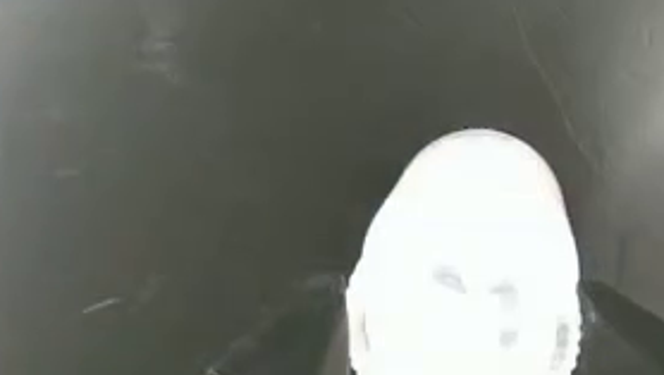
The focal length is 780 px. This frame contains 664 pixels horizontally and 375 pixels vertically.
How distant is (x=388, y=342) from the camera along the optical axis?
9.2 cm

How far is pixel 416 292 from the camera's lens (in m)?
0.090

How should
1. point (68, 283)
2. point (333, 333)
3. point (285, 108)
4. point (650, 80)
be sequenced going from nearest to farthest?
1. point (333, 333)
2. point (650, 80)
3. point (285, 108)
4. point (68, 283)

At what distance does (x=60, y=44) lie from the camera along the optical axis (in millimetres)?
212

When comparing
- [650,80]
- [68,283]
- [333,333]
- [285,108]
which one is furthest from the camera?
[68,283]

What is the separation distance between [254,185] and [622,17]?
0.327 feet

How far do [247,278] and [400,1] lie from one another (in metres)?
0.082

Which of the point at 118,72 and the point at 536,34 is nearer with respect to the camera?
the point at 536,34

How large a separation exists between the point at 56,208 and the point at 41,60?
0.040 m

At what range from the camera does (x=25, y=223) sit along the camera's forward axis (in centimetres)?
22.1

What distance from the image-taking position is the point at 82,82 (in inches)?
8.32

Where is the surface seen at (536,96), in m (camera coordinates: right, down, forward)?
(0.049, -0.022, 0.182)

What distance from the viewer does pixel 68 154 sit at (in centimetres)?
21.5

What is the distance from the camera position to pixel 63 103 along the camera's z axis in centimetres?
21.4

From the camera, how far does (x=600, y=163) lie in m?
0.180

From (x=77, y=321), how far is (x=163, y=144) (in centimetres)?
5.7

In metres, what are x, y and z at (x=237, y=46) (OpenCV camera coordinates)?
(-0.024, -0.036, 0.199)

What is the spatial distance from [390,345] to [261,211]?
11.5 cm

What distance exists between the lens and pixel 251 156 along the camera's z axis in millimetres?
202

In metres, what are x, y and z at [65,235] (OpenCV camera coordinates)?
(-0.073, 0.013, 0.219)

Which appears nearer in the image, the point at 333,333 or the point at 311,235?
the point at 333,333

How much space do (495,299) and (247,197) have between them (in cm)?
12.2

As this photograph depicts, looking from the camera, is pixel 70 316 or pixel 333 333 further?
pixel 70 316
